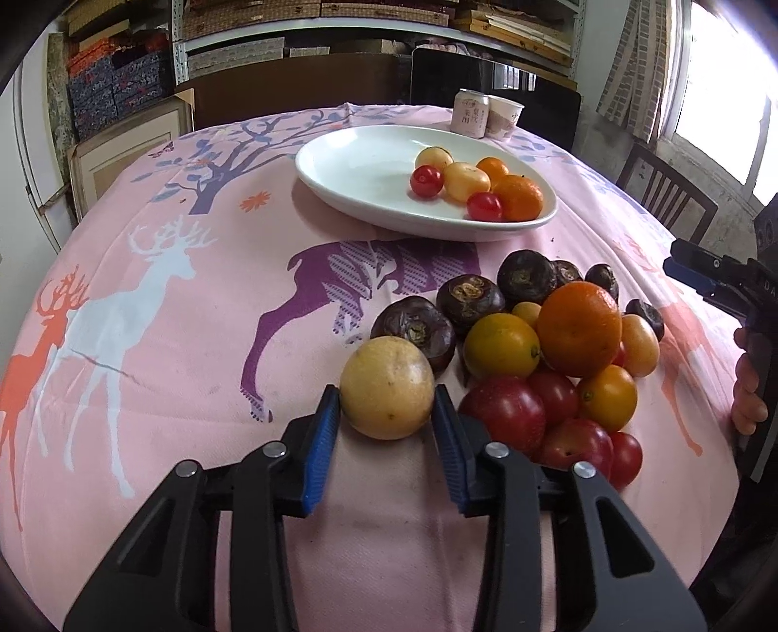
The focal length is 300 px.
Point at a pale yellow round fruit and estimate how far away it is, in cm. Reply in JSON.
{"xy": [387, 388], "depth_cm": 10.2}
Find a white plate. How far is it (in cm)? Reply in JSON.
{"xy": [350, 170], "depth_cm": 28.1}
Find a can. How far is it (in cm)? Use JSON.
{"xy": [469, 113], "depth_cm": 41.7}
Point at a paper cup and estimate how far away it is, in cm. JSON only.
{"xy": [504, 117], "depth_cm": 42.1}
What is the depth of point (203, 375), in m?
0.14
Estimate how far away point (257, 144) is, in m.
0.36
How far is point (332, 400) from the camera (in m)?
0.11
